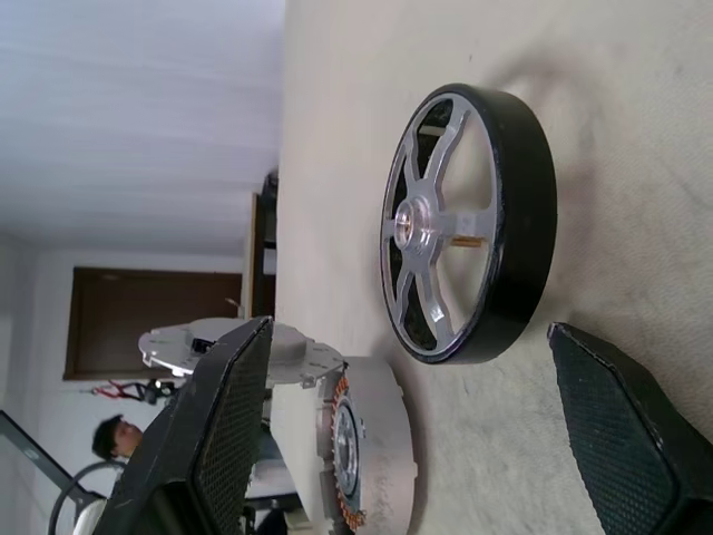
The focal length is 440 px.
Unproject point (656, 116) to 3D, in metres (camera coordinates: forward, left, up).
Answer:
(0.091, -0.063, 0.030)

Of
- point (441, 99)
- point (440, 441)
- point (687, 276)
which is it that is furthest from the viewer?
point (440, 441)

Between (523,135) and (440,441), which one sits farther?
(440,441)

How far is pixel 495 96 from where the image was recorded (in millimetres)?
108

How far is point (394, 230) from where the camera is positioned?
138 mm

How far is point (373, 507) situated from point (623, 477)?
134 millimetres

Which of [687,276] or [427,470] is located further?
[427,470]

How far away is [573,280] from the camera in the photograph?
10.8 cm

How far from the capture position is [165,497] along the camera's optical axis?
5.8 centimetres

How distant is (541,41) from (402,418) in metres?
0.150

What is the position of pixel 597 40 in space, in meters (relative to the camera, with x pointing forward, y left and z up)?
(0.104, -0.058, 0.053)

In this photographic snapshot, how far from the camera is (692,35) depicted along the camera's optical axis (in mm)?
85

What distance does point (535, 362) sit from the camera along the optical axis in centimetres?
11.9

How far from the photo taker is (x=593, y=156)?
10.4 cm

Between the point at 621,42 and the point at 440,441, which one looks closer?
the point at 621,42

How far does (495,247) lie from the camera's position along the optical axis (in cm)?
9.4

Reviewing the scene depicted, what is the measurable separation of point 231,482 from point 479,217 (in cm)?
7.5

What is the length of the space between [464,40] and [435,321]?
0.354ft

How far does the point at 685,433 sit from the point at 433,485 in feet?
0.422

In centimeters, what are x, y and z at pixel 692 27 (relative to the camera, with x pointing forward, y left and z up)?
(8.5, -6.6, 4.5)

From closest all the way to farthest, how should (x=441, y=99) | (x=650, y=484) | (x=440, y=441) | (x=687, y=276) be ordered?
(x=650, y=484), (x=687, y=276), (x=441, y=99), (x=440, y=441)

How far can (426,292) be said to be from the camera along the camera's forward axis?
0.129 metres
